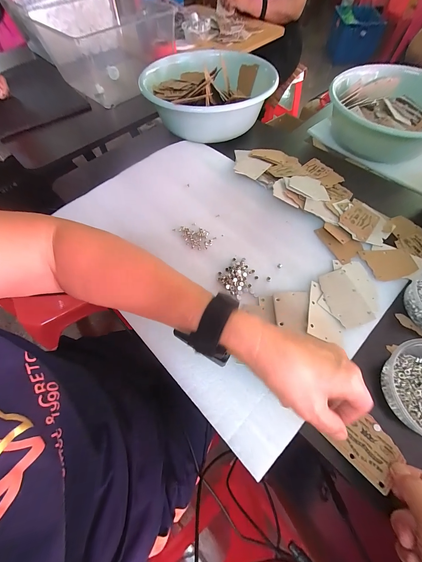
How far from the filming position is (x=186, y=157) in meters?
0.489

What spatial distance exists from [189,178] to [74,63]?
0.649m

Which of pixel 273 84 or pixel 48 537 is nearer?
pixel 48 537

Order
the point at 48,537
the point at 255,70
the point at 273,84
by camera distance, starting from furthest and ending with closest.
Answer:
1. the point at 255,70
2. the point at 273,84
3. the point at 48,537

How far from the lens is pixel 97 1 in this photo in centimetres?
76.4

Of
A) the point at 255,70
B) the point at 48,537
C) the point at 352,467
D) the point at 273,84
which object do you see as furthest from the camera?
the point at 255,70

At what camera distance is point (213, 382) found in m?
0.287

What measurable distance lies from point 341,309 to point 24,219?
1.262 ft

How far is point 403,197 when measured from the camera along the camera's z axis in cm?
50.4

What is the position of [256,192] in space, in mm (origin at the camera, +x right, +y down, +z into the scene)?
(88, -171, 432)

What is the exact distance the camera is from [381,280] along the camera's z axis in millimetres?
346

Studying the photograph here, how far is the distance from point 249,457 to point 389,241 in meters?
0.394

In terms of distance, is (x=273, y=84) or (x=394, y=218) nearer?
(x=394, y=218)

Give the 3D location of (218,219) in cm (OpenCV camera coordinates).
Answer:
(1.4, -11.3, 41.0)

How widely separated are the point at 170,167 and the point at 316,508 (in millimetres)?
824

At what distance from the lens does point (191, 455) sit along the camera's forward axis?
1.196ft

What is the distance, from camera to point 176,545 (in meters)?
0.637

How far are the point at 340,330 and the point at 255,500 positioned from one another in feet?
2.202

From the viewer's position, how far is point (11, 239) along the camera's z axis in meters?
0.198

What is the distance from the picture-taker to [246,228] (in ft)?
1.310

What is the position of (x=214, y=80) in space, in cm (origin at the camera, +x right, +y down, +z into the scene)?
(0.8, -49.1, 54.8)

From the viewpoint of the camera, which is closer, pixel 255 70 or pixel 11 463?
pixel 11 463

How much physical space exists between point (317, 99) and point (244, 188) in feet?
3.589
